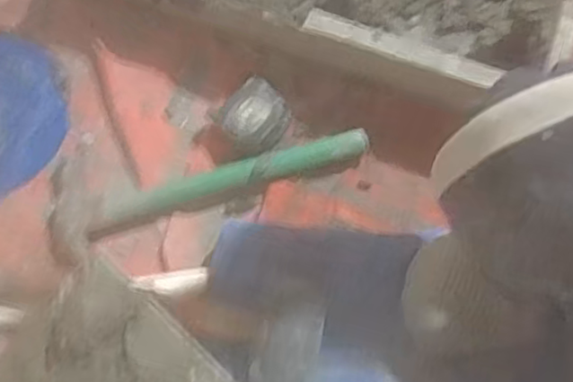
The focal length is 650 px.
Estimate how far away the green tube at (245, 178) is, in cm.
65.6
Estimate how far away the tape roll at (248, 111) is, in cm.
67.1
